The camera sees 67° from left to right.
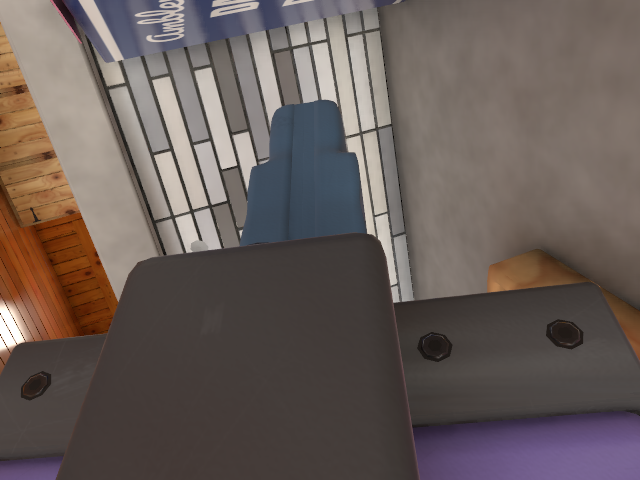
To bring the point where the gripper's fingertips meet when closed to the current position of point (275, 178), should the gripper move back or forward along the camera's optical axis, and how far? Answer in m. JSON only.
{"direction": "back", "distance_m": 0.036}

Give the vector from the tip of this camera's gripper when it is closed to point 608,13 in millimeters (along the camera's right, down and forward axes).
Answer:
(117, -58, 38)

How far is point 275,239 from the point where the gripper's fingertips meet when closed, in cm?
6.1

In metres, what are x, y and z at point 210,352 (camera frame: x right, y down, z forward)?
(-0.011, 0.011, 0.048)

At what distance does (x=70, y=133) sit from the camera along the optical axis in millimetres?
314

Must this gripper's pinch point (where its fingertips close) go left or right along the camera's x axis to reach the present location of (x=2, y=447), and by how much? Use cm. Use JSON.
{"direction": "left", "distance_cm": 4.2}

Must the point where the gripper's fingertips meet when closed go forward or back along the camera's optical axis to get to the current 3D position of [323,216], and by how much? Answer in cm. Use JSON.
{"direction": "back", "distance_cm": 4.9}

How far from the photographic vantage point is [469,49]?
282 millimetres

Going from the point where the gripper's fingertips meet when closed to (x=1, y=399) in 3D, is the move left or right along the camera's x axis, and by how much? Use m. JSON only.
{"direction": "left", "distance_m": 0.046}

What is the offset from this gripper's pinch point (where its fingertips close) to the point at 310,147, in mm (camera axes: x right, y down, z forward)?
(0, 7, -28)

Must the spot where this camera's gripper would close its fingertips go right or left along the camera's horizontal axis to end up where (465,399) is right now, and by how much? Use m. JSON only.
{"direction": "right", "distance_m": 0.021}

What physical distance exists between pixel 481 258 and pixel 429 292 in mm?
108

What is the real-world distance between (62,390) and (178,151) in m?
0.305

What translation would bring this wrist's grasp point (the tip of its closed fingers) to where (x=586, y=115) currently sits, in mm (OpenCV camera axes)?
(122, -24, 63)

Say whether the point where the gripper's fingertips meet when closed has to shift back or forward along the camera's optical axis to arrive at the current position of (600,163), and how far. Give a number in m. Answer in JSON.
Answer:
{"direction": "forward", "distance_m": 0.063}

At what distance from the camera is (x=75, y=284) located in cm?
396.6

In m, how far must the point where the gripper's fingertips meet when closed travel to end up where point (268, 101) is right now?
0.226

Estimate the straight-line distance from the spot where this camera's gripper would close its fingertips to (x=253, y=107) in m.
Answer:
0.224

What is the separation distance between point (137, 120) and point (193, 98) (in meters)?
0.042

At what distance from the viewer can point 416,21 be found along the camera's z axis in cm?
32.6
